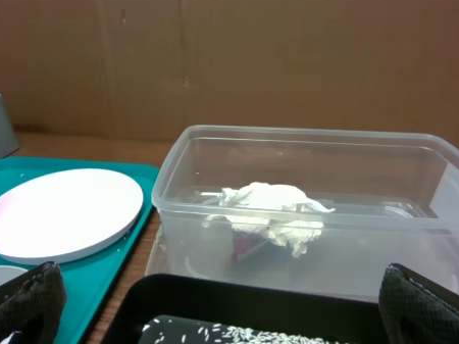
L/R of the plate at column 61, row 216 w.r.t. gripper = Left
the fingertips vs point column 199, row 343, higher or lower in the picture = Higher
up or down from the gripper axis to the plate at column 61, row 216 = Down
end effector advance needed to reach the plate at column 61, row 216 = 27.1 cm
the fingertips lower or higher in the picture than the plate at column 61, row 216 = Lower
